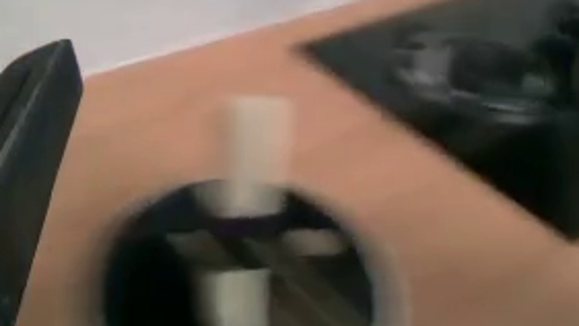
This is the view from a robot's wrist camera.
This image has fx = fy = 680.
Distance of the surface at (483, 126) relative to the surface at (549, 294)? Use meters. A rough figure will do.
I'd say 0.26 meters.

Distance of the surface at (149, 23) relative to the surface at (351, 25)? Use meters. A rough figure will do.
I'd say 0.32 meters.

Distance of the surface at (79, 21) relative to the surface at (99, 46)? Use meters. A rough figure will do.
I'd say 0.05 meters.

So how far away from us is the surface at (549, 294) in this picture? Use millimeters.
Depth: 641 millimeters.

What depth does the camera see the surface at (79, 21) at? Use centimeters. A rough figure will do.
About 80 centimeters.

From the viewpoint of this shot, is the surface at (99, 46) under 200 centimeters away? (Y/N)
Y.

